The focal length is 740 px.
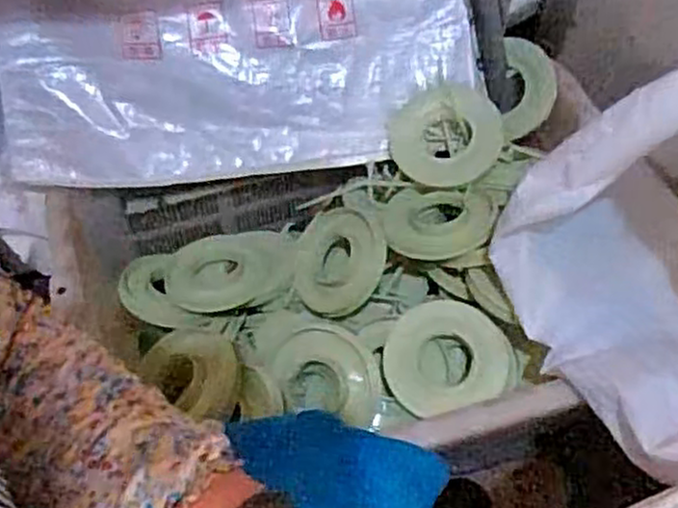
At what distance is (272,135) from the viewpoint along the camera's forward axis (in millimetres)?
892

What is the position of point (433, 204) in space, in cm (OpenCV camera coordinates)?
(11.1, -5.8, 87.5)

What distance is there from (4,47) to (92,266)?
0.272 metres

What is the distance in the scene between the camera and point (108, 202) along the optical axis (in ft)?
2.874

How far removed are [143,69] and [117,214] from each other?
0.177 metres

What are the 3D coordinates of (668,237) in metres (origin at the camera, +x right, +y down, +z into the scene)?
(0.347, -0.018, 0.793)

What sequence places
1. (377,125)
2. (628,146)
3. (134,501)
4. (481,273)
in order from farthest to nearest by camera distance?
(377,125), (481,273), (628,146), (134,501)

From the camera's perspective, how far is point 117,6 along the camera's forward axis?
0.887m

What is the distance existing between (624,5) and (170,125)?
55.2 cm

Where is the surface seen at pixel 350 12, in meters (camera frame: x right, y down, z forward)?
(0.013, -0.295, 0.909)

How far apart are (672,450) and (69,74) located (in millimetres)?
733

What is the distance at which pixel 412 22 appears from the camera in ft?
2.981

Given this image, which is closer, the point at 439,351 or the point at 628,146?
the point at 628,146

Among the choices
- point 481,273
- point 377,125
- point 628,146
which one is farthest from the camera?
point 377,125

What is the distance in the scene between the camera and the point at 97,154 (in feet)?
2.784

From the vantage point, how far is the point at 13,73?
0.835 m

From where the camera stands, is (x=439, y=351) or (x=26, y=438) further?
(x=439, y=351)

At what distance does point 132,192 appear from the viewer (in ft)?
2.865

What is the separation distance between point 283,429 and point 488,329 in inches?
12.87

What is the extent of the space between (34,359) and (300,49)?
0.613 m

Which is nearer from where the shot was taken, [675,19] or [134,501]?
[134,501]

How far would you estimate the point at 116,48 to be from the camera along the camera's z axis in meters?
0.877

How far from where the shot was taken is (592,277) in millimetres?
746
